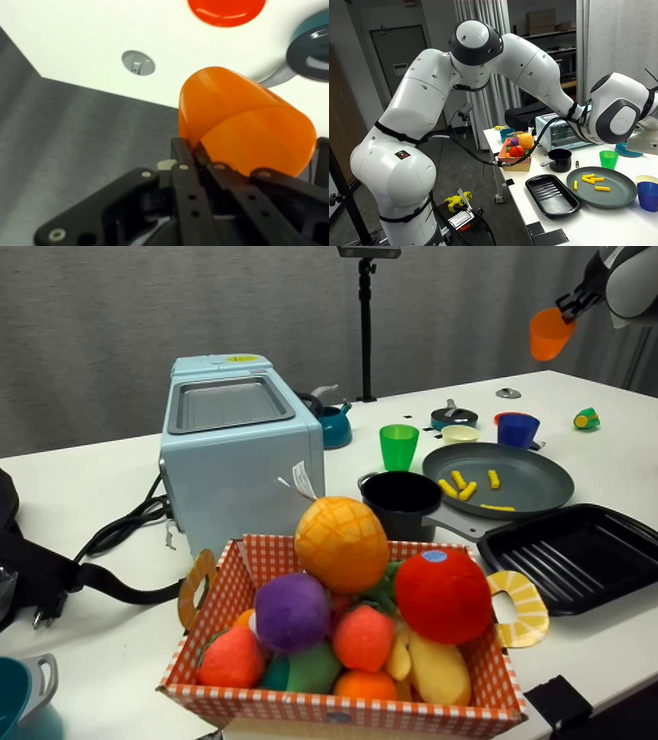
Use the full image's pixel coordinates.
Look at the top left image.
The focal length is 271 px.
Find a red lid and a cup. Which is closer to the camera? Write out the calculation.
Red lid: at (227, 6), depth ≈ 34.8 cm
Cup: at (225, 94), depth ≈ 16.0 cm
Depths: 16.0 < 34.8
Closer to the camera: cup
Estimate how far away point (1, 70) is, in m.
1.364
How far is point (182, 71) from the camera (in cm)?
53.4
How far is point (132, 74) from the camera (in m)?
0.611
